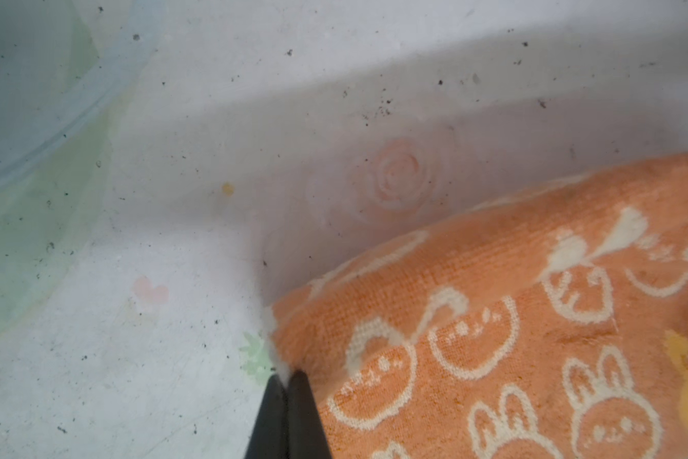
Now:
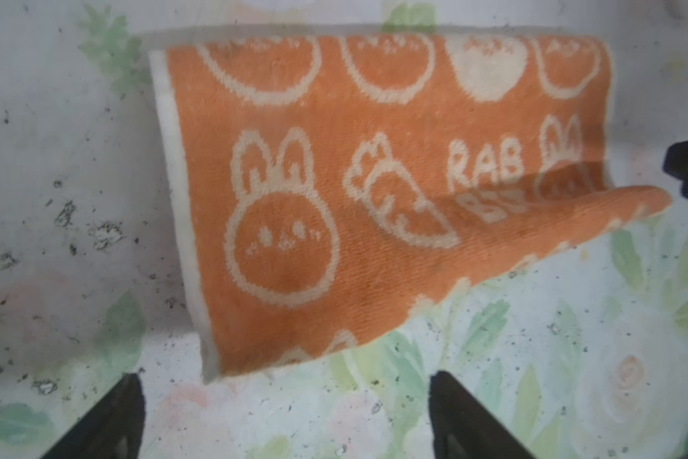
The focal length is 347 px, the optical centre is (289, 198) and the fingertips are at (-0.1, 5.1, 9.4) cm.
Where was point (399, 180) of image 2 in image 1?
[522, 441]
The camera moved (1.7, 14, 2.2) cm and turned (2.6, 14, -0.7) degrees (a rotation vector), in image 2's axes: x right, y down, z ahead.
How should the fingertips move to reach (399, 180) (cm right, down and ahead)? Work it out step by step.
Match in image 1: (522, 441)
Lens distortion: small
Corrected for the turn = (522, 441) rotated by (-2.6, -14, 0.7) degrees = (417, 436)
Disparity in y = 436 - 180 = 256 px
Pixels from centre = 436 - 198 = 238 px
Depth = (focal length · move down - pixels from centre · move ahead) / disparity = (347 · 14 - 238 · 2.2) / 256 = (4858 - 523.6) / 256 = 4334.4 / 256 = 16.9 cm
Right of the camera = (x - centre x) · depth / focal length = (399 - 289) · 16.9 / 347 = 5.4 cm
Down from the camera = (y - centre y) · depth / focal length = (180 - 198) · 16.9 / 347 = -0.9 cm
Offset = (right, down, depth) - fingertips = (5.4, -0.9, 16.9) - (-0.1, 5.1, 9.4) = (5.5, -6.0, 7.5) cm
Between the fingers? no
